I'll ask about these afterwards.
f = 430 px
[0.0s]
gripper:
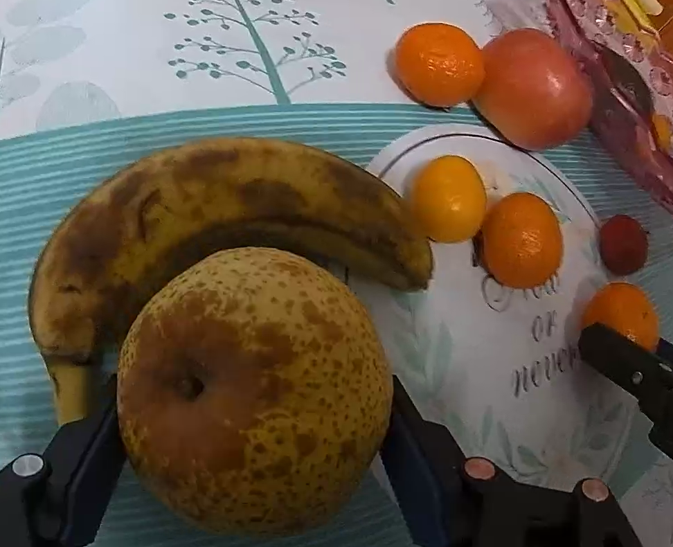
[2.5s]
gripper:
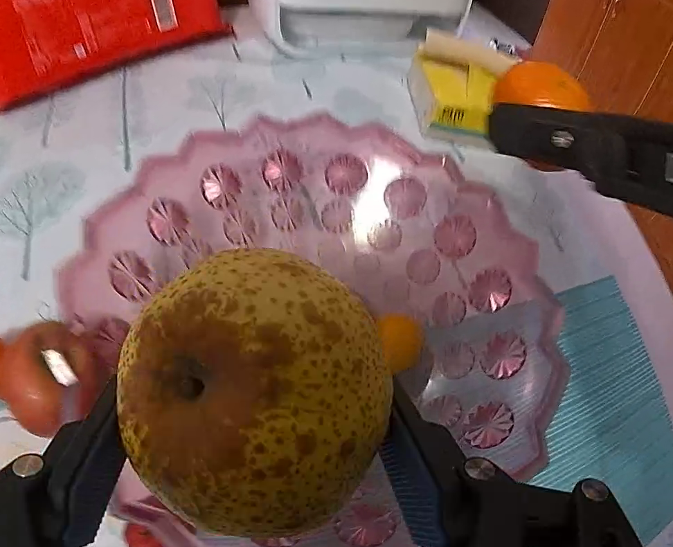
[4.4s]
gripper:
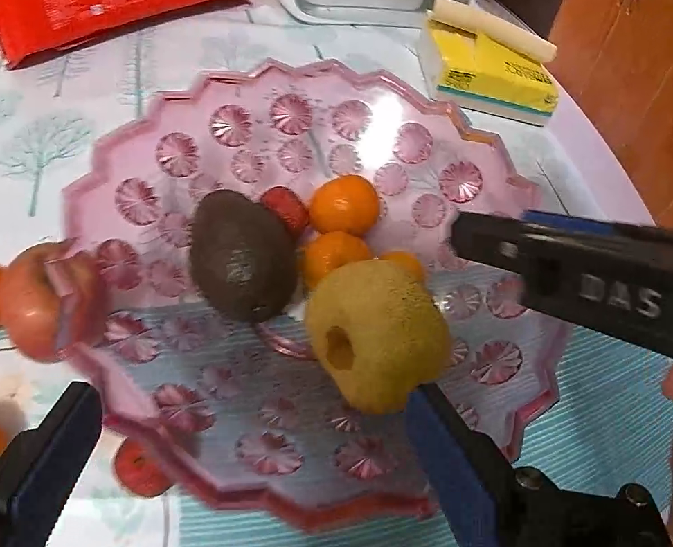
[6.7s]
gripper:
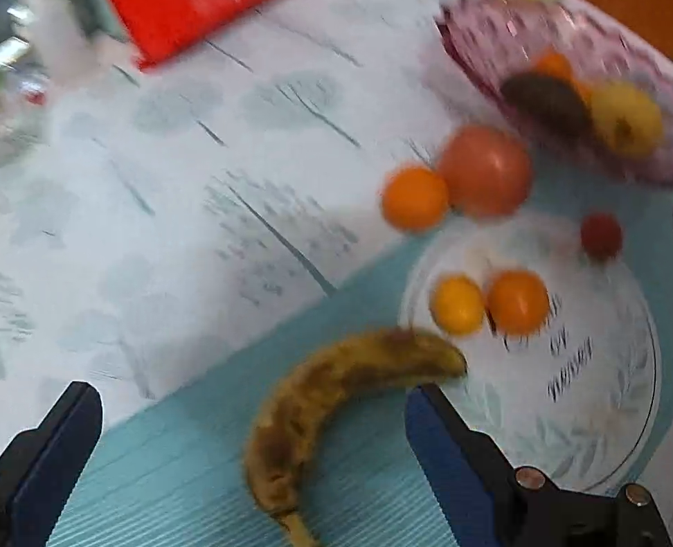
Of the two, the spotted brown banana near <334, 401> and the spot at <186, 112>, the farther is the spot at <186, 112>.
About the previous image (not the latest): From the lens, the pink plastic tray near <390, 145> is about twenty-nine centimetres away.
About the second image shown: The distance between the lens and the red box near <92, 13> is thirty-two centimetres.
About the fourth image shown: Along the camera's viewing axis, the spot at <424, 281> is twenty-seven centimetres out.
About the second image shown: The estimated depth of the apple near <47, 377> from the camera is seventeen centimetres.
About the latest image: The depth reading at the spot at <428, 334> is twenty-two centimetres.
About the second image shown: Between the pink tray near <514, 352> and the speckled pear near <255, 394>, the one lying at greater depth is the pink tray.
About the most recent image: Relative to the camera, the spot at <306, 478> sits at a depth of twenty-one centimetres.
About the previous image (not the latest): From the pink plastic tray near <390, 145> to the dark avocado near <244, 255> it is fourteen centimetres.
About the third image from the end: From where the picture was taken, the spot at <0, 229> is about twenty-seven centimetres away.
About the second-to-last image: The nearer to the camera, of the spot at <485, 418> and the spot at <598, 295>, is the spot at <598, 295>.
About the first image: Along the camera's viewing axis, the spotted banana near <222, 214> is twelve centimetres out.
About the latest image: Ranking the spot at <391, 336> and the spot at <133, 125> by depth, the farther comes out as the spot at <133, 125>.
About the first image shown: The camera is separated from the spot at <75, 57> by fifteen centimetres.
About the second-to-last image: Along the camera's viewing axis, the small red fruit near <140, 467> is seventeen centimetres out.
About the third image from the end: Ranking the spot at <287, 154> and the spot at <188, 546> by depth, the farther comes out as the spot at <287, 154>.
